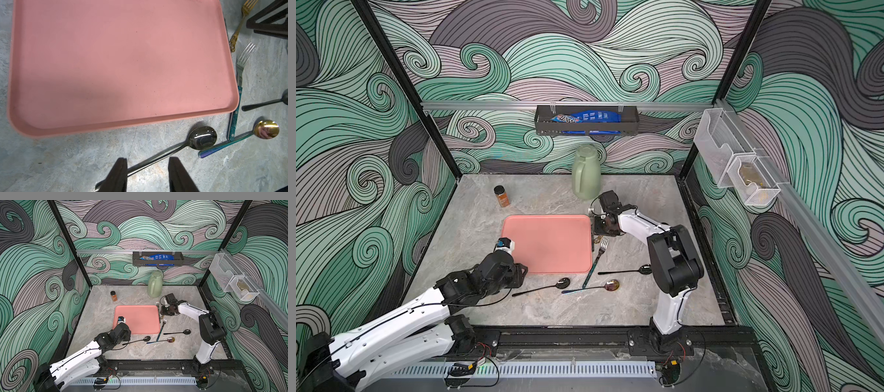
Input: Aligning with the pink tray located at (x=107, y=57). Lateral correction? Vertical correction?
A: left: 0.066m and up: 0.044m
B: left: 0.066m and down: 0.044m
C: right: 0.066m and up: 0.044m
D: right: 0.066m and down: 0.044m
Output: A: left: 0.066m and up: 0.044m
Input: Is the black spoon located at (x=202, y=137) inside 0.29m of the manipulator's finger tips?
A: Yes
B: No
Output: A: Yes
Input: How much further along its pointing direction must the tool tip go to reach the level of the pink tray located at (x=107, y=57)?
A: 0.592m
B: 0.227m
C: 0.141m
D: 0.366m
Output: C: 0.141m
